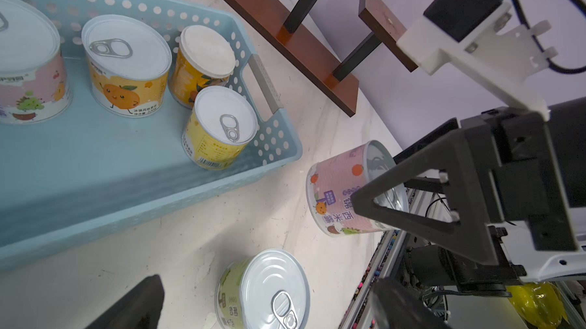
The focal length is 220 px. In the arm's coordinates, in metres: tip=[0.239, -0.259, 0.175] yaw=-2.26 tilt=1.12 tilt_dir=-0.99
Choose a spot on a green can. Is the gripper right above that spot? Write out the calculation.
Green can: pixel (264, 299)
Spot straight below the gripper: (185, 303)
Offset right in the picture ≈ 0.054 m
Offset up in the picture ≈ 0.002 m
Picture right, in the arm's axes = (cos(yaw), sin(yaw)) = (cos(-2.26), sin(-2.26)) = (-0.636, -0.772)
Picture up, in the arm's axes = (-sin(yaw), cos(yaw)) = (0.772, -0.636)
Move = offset right × picture right + offset up × picture up = 0.054 × (-0.636, -0.772) + 0.002 × (0.772, -0.636) = (-0.033, -0.043) m
Goal = tip + move = (0.239, -0.259) + (-0.033, -0.043) = (0.206, -0.302) m
Length of the move = √((-0.033)² + (-0.043)²) = 0.054 m
Lined up (within 0.02 m)? 0.054 ≥ 0.02, so no
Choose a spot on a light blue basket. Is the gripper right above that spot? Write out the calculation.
Light blue basket: pixel (98, 189)
Spot straight below the gripper: (185, 303)
Offset right in the picture ≈ -0.098 m
Offset up in the picture ≈ 0.086 m
Picture right, in the arm's axes = (cos(yaw), sin(yaw)) = (cos(-2.26), sin(-2.26)) = (-0.636, -0.772)
Picture up, in the arm's axes = (-sin(yaw), cos(yaw)) = (0.772, -0.636)
Move = offset right × picture right + offset up × picture up = -0.098 × (-0.636, -0.772) + 0.086 × (0.772, -0.636) = (0.129, 0.021) m
Goal = tip + move = (0.239, -0.259) + (0.129, 0.021) = (0.368, -0.238) m
Length of the move = √(0.129² + 0.021²) = 0.131 m
Lined up (within 0.02 m)? 0.131 ≥ 0.02, so no
